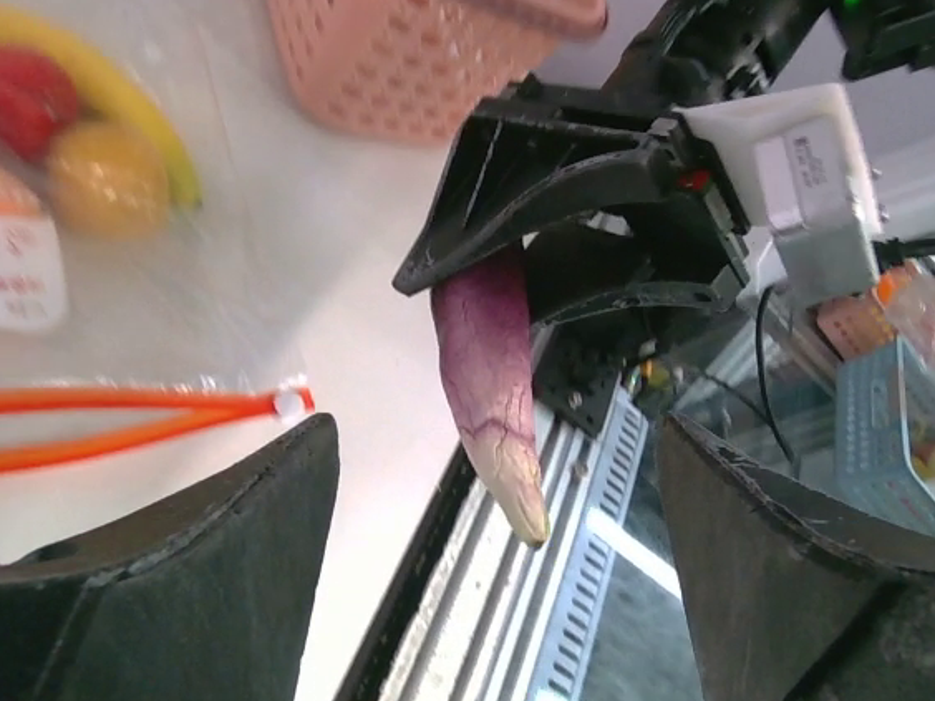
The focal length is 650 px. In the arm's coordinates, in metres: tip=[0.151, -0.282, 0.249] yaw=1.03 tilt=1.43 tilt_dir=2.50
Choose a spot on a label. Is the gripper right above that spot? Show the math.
Label: at (15, 256)
Going straight down, the gripper lands at: (223, 585)
Gap right in the picture ≈ -0.122 m
Gap up in the picture ≈ 0.109 m
Picture right, in the arm's axes = (cos(yaw), sin(yaw)) = (cos(1.03), sin(1.03)) = (0.515, 0.857)
Picture up, in the arm's axes = (-sin(yaw), cos(yaw)) = (-0.857, 0.515)
Move = gap right × picture right + gap up × picture up = -0.122 × (0.515, 0.857) + 0.109 × (-0.857, 0.515) = (-0.156, -0.048) m
Target = tip + move = (0.151, -0.282) + (-0.156, -0.048) = (-0.005, -0.330) m
Length of the move = √((-0.156)² + (-0.048)²) = 0.163 m
Lined up (within 0.02 m)? 0.163 ≥ 0.02, so no
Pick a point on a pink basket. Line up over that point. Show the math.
Pink basket: at (395, 40)
Going straight down, the gripper lands at: (223, 585)
Gap right in the picture ≈ 0.014 m
Gap up in the picture ≈ 0.315 m
Picture right, in the arm's axes = (cos(yaw), sin(yaw)) = (cos(1.03), sin(1.03)) = (0.515, 0.857)
Picture up, in the arm's axes = (-sin(yaw), cos(yaw)) = (-0.857, 0.515)
Move = gap right × picture right + gap up × picture up = 0.014 × (0.515, 0.857) + 0.315 × (-0.857, 0.515) = (-0.263, 0.174) m
Target = tip + move = (0.151, -0.282) + (-0.263, 0.174) = (-0.112, -0.108) m
Length of the move = √((-0.263)² + 0.174²) = 0.315 m
Lined up before moving (within 0.02 m)? 0.315 ≥ 0.02, so no
